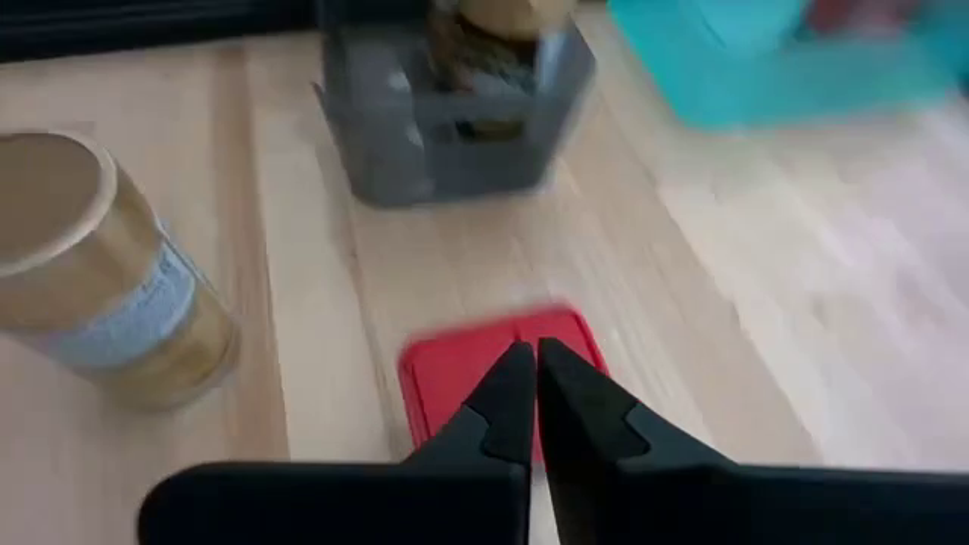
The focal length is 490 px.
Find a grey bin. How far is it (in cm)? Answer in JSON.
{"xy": [412, 164], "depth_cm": 25.8}
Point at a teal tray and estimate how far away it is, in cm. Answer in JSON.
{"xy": [765, 77], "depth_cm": 31.2}
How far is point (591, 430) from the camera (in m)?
0.066
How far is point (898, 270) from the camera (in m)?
0.292
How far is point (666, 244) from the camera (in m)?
0.288
